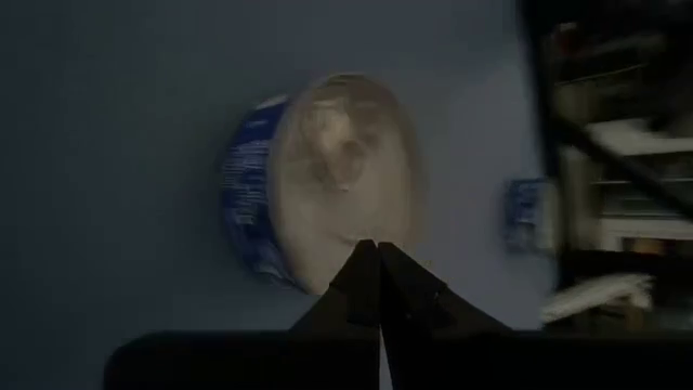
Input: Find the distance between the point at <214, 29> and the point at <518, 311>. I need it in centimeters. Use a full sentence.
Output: The distance from the point at <214, 29> to the point at <518, 311> is 41.4 centimeters.
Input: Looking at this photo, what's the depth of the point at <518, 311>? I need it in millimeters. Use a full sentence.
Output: Along the camera's viewing axis, the point at <518, 311> is 402 millimeters out.
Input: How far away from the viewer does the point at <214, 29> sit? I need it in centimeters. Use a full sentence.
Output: Seen from the camera, the point at <214, 29> lies at a depth of 13.0 centimeters.
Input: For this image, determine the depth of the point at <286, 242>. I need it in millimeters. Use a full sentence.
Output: The point at <286, 242> sits 111 millimeters from the camera.
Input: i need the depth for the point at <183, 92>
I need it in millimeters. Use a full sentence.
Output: Along the camera's viewing axis, the point at <183, 92> is 121 millimeters out.
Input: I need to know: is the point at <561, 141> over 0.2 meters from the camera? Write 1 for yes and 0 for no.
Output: 1
